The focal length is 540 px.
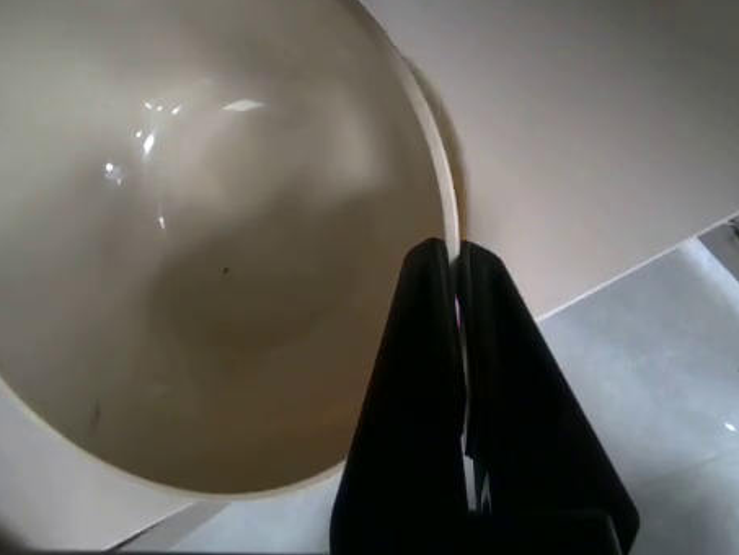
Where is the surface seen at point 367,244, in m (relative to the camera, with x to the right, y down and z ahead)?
(0.000, -0.012, 0.197)

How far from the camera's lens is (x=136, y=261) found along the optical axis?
0.704 ft

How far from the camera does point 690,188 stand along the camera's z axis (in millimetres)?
184

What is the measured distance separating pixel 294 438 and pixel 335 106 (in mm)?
115

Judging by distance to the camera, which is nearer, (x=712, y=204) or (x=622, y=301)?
(x=712, y=204)

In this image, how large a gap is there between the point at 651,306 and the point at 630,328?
0.105 ft

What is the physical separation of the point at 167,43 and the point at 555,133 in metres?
0.145

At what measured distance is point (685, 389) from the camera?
20.66 inches

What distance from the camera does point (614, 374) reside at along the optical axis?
550 mm

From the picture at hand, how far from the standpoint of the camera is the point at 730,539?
51.9 cm

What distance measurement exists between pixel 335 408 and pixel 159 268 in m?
0.092

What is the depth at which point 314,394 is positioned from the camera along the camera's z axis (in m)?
0.188

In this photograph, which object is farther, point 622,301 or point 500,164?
point 622,301

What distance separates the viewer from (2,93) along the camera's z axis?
18.6cm

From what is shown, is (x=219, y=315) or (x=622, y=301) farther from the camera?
(x=622, y=301)

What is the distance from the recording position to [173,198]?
21.5 cm

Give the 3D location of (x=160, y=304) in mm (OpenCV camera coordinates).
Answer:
(-80, 10, 213)

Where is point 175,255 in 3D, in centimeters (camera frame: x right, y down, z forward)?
(-7.5, -0.9, 21.6)

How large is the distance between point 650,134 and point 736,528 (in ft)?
1.731

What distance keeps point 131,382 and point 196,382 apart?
0.87 inches

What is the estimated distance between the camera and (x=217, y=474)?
175 mm
